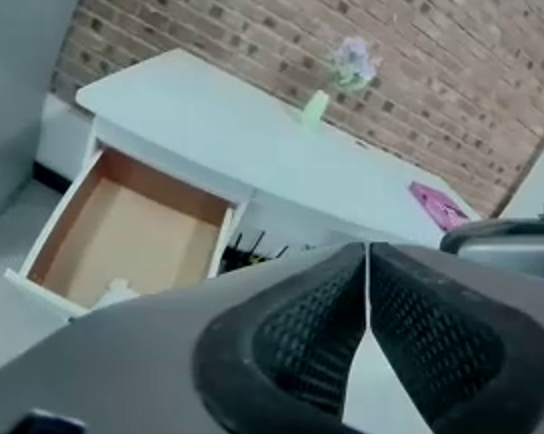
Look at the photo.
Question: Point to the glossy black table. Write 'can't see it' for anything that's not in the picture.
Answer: can't see it

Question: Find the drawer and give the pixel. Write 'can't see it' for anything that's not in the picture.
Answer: (129, 229)

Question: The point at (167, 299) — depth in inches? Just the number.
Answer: 3.5

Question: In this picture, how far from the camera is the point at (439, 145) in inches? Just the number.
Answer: 48.3

